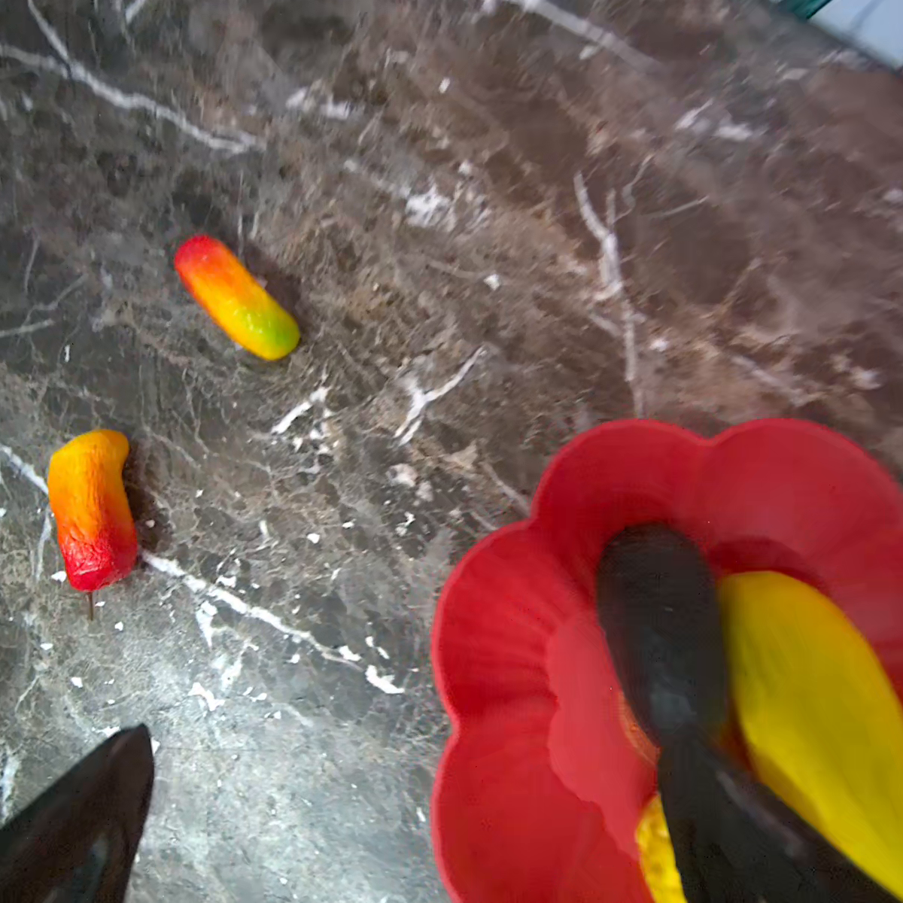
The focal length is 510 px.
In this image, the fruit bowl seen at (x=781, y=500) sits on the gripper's right.
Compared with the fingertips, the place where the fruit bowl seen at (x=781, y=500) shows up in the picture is higher.
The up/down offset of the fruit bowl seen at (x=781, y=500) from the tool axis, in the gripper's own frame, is 3.6 centimeters down.
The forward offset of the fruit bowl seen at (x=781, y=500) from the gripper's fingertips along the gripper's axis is 14.4 centimeters.
